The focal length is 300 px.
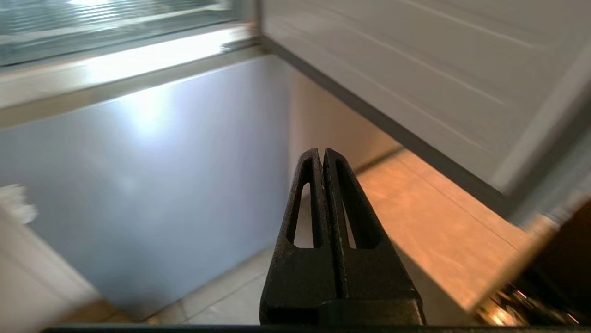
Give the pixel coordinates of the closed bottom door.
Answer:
[152,176]

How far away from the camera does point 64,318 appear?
82.9cm
